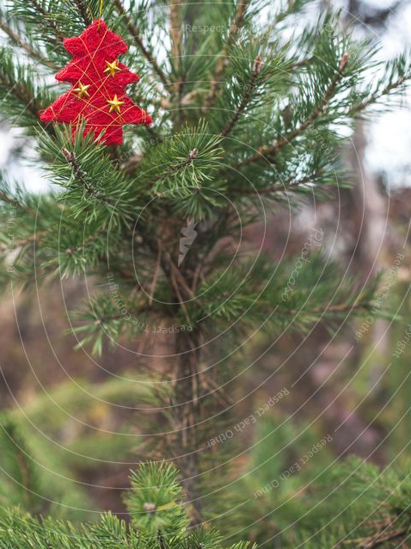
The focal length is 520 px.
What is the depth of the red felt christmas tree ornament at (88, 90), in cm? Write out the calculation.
Endpoints: (99, 19), (99, 141)
Physical span: about 9.3 cm
Apparent span = 141 - 19 = 122 px
Distance = focal length * physical span / apparent span = 520 * 9.3 / 122 = 39.6 cm
